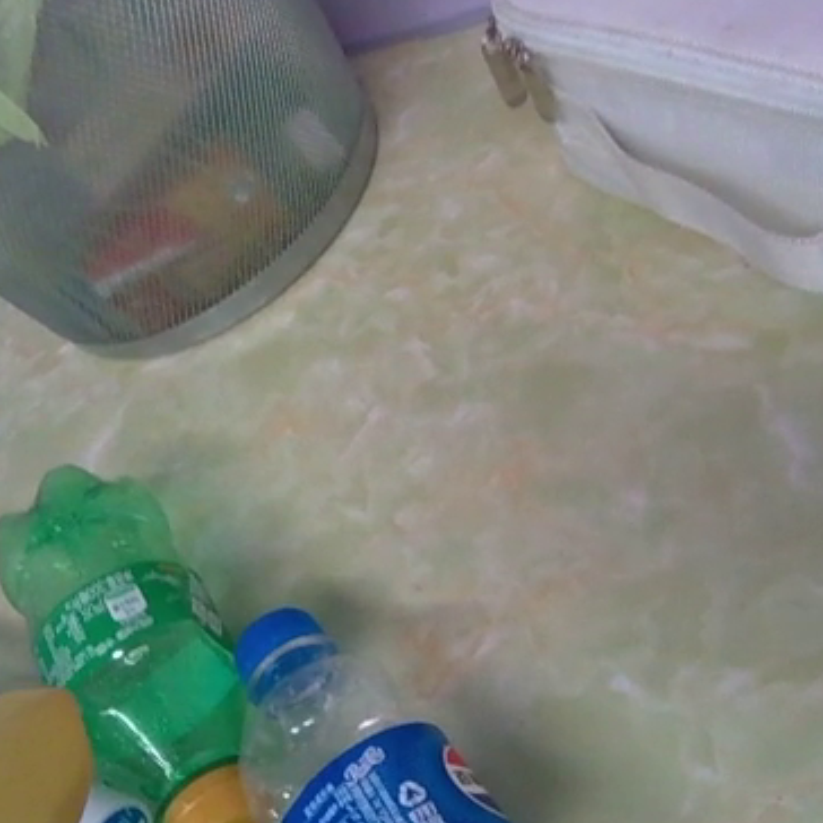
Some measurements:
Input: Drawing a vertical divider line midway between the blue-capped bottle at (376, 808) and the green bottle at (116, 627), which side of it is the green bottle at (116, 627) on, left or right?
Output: left
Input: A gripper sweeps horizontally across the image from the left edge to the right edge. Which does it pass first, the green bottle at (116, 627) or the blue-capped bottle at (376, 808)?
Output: the green bottle
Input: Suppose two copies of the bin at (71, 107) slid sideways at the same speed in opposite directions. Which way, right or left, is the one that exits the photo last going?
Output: right
